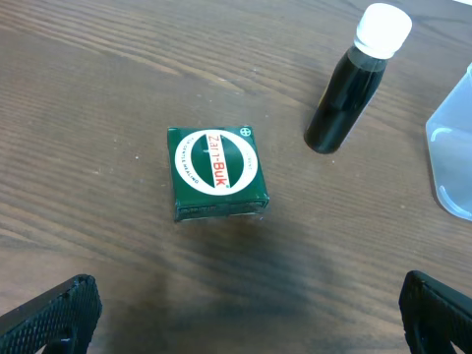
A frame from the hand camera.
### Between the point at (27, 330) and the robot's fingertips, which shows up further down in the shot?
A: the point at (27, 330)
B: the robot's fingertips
A

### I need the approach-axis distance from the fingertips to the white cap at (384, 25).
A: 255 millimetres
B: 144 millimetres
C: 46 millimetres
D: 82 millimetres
B

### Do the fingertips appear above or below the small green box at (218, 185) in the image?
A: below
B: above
A

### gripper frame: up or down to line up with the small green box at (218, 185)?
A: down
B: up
A

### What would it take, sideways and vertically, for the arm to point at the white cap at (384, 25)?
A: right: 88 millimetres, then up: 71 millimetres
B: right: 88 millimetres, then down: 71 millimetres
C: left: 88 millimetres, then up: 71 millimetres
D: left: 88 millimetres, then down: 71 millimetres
A

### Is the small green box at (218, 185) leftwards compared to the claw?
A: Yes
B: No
A

